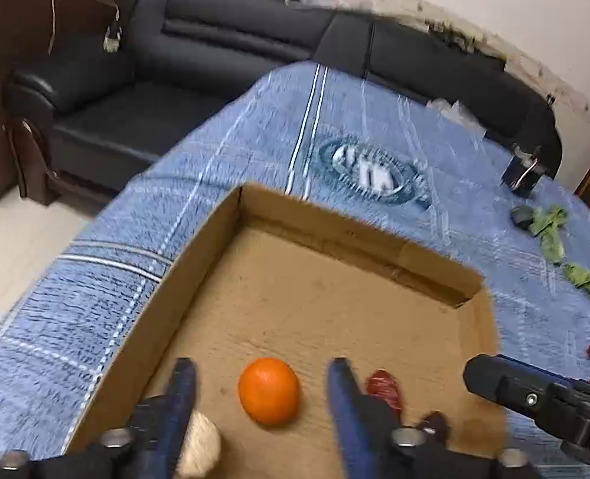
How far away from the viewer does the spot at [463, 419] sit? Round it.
0.20 m

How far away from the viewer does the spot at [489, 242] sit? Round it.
0.36 m

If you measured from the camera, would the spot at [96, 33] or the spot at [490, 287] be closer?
The spot at [490, 287]

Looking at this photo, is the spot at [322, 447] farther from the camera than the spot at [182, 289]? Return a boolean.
False

